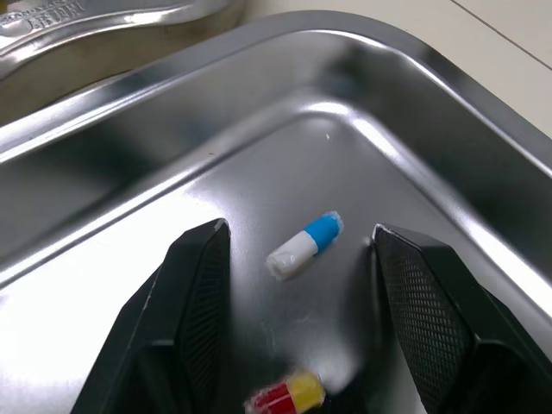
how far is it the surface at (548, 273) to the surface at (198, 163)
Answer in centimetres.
11.4 centimetres

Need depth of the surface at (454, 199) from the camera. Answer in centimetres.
11.3 centimetres

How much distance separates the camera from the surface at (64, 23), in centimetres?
12.0 centimetres

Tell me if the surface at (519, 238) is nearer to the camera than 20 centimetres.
yes

